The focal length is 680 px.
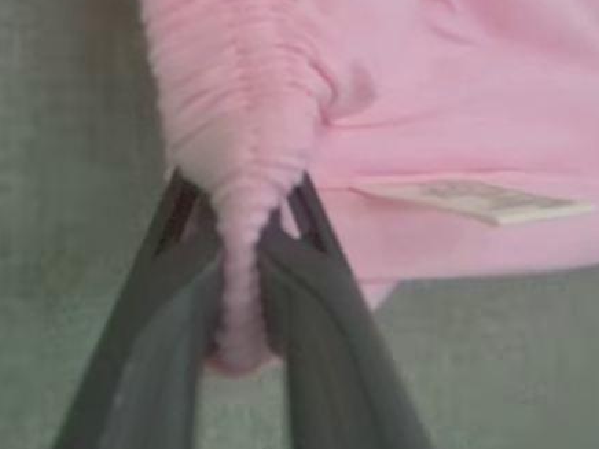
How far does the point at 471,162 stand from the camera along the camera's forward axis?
0.176m

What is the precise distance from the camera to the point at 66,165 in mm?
125

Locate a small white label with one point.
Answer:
[478,199]

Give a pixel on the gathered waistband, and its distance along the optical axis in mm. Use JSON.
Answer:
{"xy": [217, 45], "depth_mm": 106}

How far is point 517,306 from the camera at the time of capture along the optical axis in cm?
22.0

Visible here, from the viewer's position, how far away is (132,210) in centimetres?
13.5

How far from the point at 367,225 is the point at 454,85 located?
0.152 ft

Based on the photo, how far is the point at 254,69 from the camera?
0.105 m

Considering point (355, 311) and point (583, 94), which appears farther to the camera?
point (583, 94)

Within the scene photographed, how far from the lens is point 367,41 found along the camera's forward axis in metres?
0.152

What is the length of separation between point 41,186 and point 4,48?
27 millimetres

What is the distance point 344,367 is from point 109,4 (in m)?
0.091

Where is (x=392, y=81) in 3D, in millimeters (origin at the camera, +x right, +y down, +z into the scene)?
(22, -34, 159)

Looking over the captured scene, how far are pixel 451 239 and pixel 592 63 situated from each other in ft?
0.256

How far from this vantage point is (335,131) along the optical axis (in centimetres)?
14.9

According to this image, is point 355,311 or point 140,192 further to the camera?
point 140,192

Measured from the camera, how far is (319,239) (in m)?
0.093

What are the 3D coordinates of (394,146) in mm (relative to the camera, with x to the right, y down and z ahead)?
(22, -19, 161)
